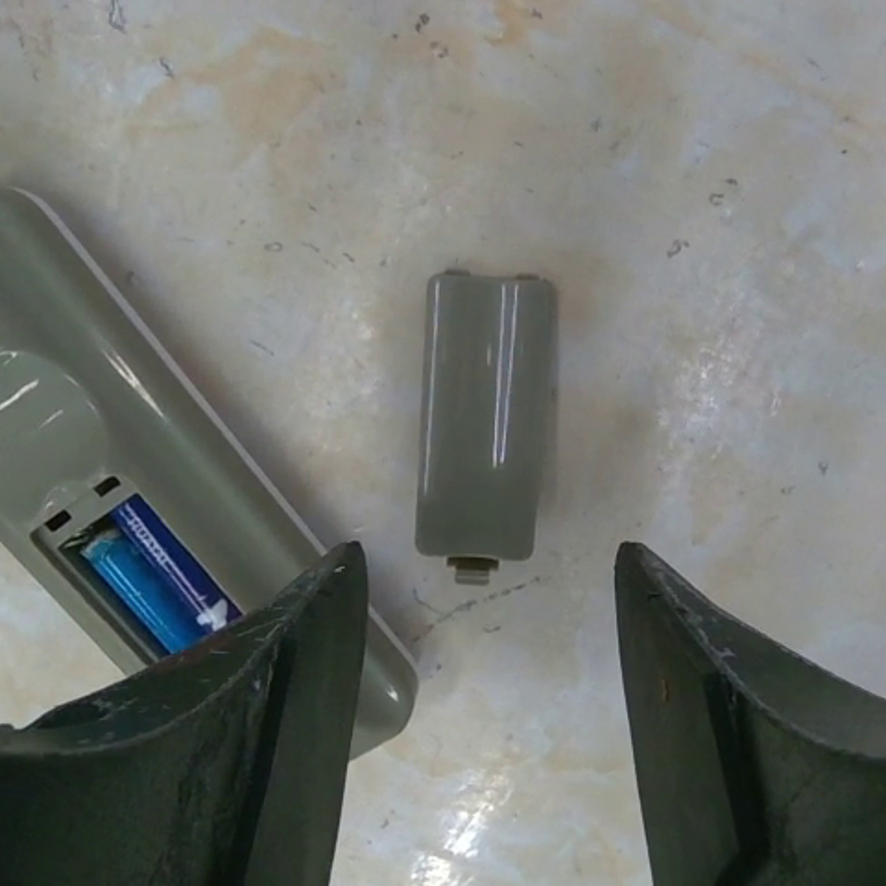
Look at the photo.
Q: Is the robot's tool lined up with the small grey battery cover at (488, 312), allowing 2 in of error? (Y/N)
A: Y
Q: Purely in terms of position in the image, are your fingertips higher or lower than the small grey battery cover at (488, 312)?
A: lower
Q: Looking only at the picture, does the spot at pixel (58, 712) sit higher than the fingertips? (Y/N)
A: N
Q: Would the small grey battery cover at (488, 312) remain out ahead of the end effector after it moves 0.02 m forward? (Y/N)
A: Y
